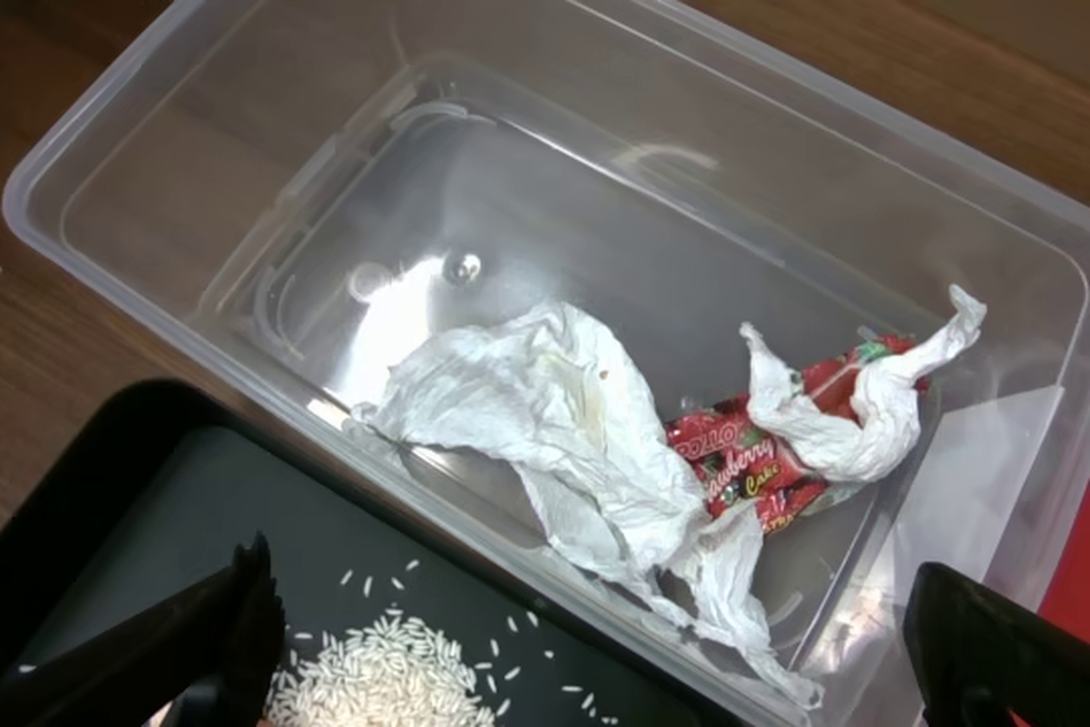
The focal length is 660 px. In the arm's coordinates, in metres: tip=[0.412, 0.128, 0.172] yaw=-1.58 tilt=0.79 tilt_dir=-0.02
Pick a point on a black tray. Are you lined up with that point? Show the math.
Black tray: pixel (132, 507)
Where the gripper would land if lowered straight down: (585, 593)
Offset right in the picture ≈ -0.189 m
Offset up in the picture ≈ 0.030 m
Picture right, in the arm's axes = (cos(yaw), sin(yaw)) = (cos(-1.58), sin(-1.58)) = (-0.009, -1.000)
Picture up, in the arm's axes = (-sin(yaw), cos(yaw)) = (1.000, -0.009)
Move = offset right × picture right + offset up × picture up = -0.189 × (-0.009, -1.000) + 0.030 × (1.000, -0.009) = (0.032, 0.189) m
Target = tip + move = (0.412, 0.128) + (0.032, 0.189) = (0.444, 0.317) m
Distance to move = √(0.032² + 0.189²) = 0.192 m
Lined up (within 0.02 m)? 0.192 ≥ 0.02, so no
